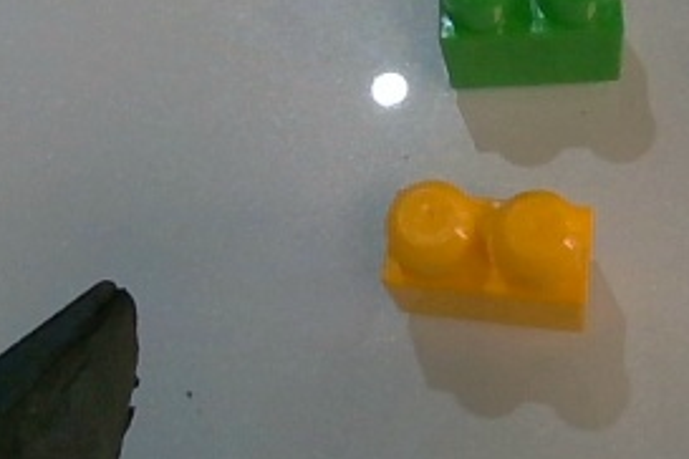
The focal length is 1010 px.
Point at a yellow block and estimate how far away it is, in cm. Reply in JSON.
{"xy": [468, 258], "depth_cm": 29.8}
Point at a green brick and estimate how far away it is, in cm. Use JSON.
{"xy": [518, 23], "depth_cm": 33.8}
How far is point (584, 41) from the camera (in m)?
0.342
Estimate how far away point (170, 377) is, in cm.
34.2
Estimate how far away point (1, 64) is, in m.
0.412
